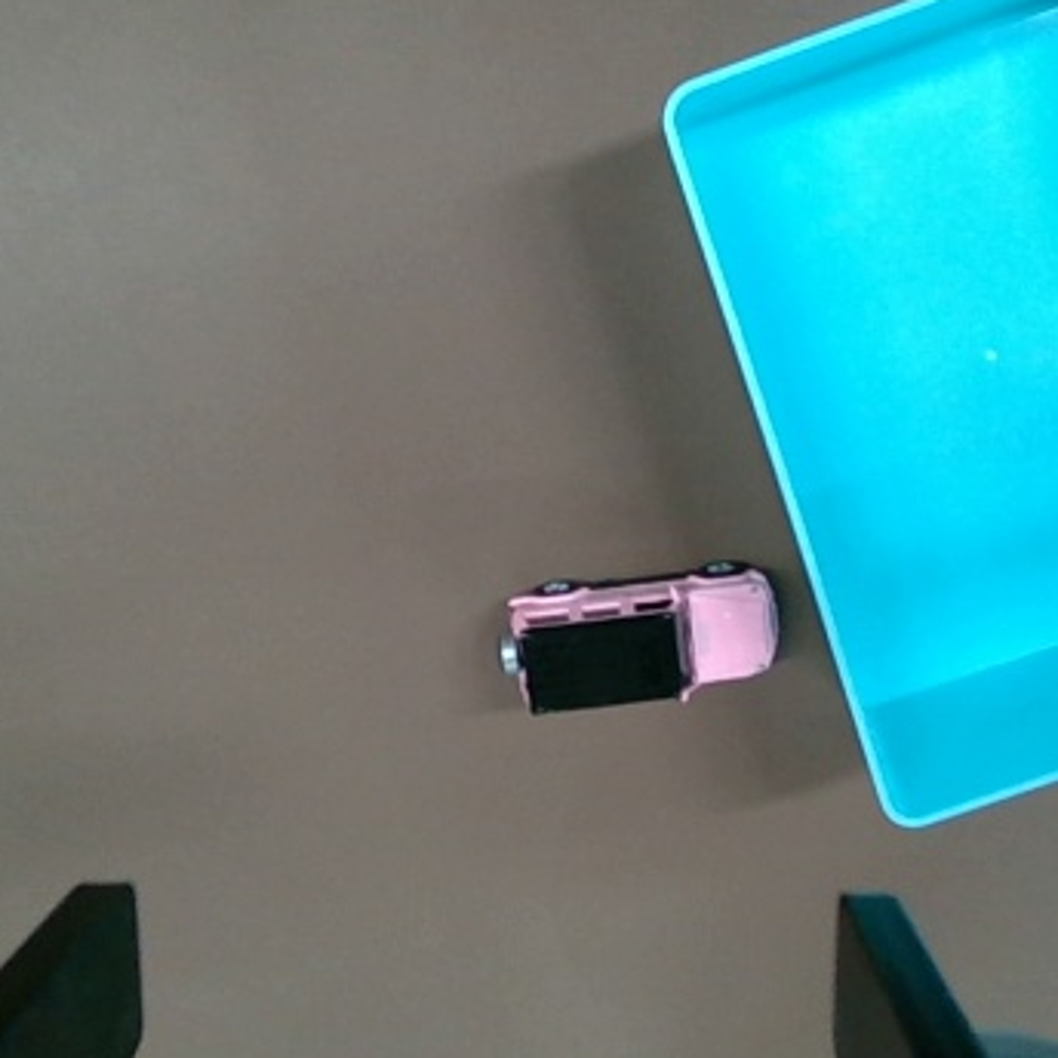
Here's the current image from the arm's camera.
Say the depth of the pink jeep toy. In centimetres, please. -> 54.8cm from the camera.
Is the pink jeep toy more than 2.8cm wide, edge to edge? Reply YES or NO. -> YES.
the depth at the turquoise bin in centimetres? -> 55.0cm.
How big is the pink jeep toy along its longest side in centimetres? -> 13.1cm, roughly.
